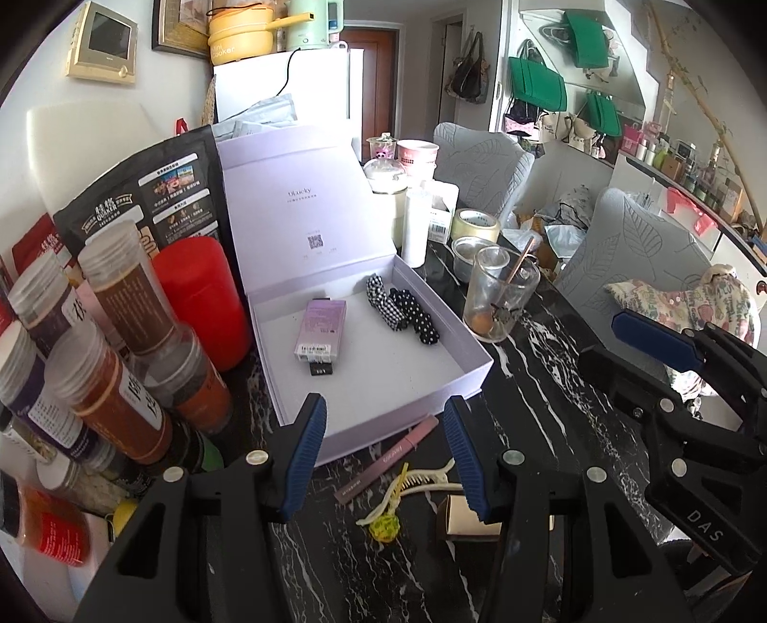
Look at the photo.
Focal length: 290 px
1. Say which is nearer to the lens: the red canister or the spoon.
a. the spoon
b. the red canister
b. the red canister
2. Which is the closer of the two, the purple carton or the tan box?
a. the tan box
b. the purple carton
a. the tan box
3. Determine whether the purple carton is narrower than 40 mm.
a. Yes
b. No
b. No
4. What's the depth to the pink tube?
a. 259 mm
b. 120 mm
c. 563 mm
d. 1220 mm
a. 259 mm
